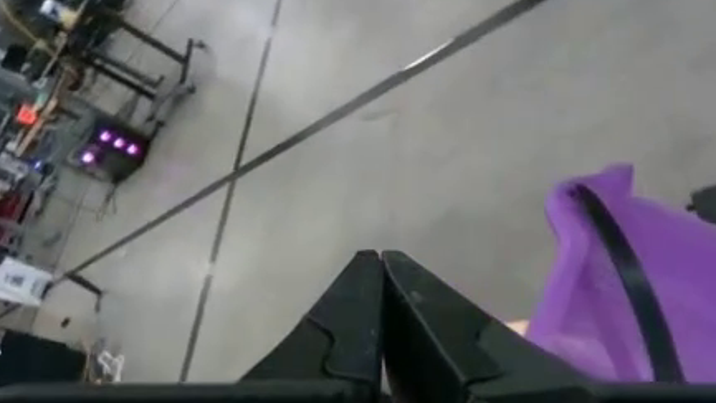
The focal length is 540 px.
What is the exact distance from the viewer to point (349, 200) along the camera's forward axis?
6.700 ft

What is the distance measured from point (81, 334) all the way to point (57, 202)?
5.788 feet

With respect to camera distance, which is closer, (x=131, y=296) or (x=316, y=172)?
(x=316, y=172)

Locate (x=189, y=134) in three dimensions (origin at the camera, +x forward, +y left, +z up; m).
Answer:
(3.703, 1.188, 0.471)

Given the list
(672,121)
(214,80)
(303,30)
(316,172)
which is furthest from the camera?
(214,80)

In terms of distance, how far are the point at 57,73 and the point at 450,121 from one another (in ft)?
11.083

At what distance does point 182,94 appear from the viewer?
419.3 cm

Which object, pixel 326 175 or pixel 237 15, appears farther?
pixel 237 15

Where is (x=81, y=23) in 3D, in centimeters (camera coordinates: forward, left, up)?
(378.0, 202.7, 130.3)

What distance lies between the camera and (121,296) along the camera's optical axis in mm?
3411

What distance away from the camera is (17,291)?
14.215ft

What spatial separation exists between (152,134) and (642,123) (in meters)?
3.850

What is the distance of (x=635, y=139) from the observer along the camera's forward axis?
4.166ft

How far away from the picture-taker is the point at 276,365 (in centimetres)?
6.2

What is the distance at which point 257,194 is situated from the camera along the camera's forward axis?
8.632 ft

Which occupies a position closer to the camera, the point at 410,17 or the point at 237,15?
the point at 410,17

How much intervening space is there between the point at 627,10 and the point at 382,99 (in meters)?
0.957

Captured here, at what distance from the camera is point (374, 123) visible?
2.145 metres

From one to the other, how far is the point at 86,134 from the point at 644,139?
13.236 feet

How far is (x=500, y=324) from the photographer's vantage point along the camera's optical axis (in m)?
0.073

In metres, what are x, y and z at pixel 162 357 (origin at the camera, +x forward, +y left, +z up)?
(2.630, 0.967, -0.771)

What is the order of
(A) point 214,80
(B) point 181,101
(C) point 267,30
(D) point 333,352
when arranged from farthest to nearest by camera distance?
(B) point 181,101 → (A) point 214,80 → (C) point 267,30 → (D) point 333,352

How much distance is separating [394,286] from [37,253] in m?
5.532
